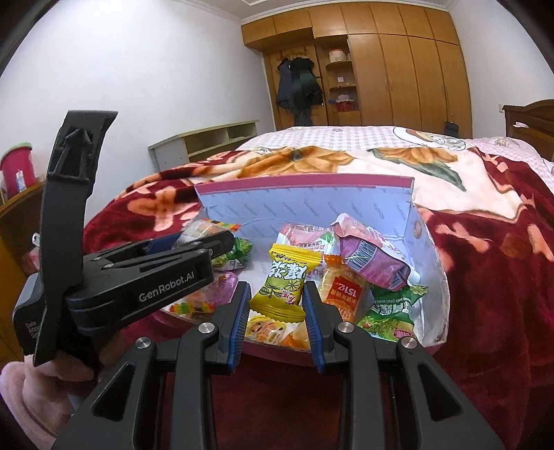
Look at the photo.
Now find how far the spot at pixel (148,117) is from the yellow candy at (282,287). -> Approximately 180.4 cm.
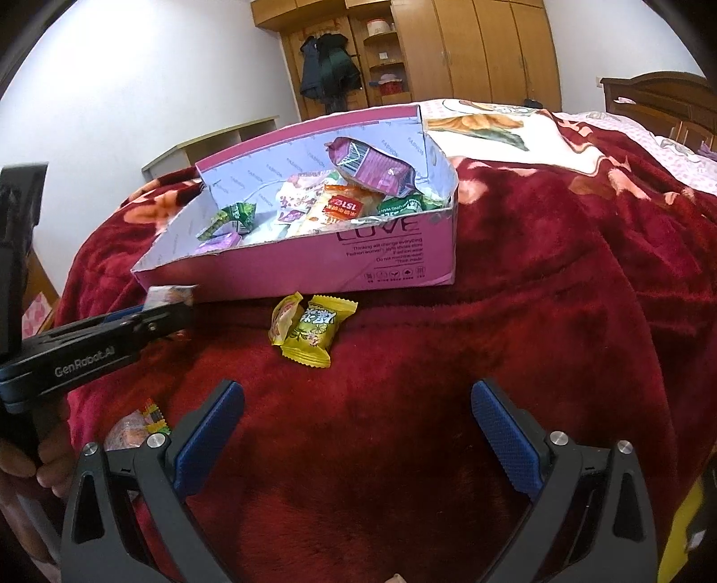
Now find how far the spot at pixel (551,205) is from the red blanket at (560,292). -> Approximately 8.4 cm.
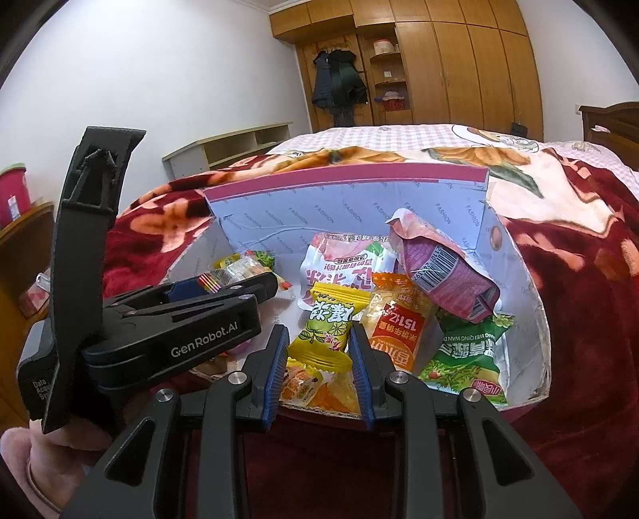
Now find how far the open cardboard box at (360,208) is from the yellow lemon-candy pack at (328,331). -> Approximately 13.0 cm.
